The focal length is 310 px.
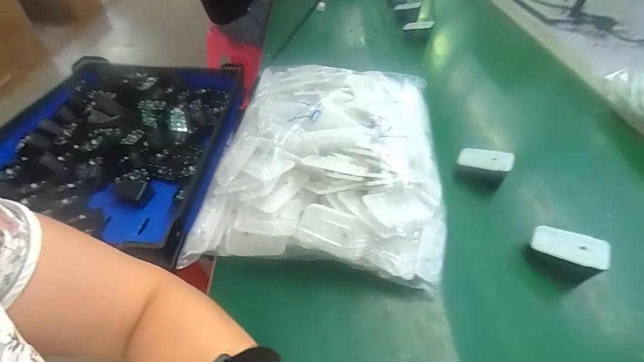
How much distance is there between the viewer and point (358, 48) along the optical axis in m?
0.732

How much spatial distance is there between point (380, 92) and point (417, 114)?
0.180 feet

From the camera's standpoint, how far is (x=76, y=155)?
25.06 inches

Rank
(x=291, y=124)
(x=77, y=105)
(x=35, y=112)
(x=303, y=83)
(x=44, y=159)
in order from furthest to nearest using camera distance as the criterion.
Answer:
(x=77, y=105) > (x=35, y=112) > (x=44, y=159) > (x=303, y=83) > (x=291, y=124)

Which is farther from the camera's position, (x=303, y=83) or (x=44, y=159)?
(x=44, y=159)

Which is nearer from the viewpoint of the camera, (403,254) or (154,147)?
(403,254)

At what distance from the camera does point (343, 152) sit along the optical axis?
345 millimetres

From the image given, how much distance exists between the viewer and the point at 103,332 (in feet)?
0.797

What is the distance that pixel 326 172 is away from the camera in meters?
0.330

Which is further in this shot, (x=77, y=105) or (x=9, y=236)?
(x=77, y=105)

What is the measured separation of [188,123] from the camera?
720mm

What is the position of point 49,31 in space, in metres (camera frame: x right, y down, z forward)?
(-1.335, -0.735, 1.524)

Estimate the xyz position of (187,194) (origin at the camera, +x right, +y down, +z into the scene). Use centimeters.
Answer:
(-25.2, 2.5, 58.3)

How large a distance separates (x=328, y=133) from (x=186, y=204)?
348 mm

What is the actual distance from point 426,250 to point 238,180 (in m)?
0.217

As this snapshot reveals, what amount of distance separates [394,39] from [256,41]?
0.536m

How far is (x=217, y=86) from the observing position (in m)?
0.813

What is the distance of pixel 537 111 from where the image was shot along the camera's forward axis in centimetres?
138.9

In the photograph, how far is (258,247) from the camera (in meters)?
0.329

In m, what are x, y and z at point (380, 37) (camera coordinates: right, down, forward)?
(0.126, -0.312, 0.675)

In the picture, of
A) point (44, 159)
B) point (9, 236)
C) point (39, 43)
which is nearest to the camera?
point (9, 236)

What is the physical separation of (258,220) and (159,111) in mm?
542

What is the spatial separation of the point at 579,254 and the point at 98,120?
0.853 meters
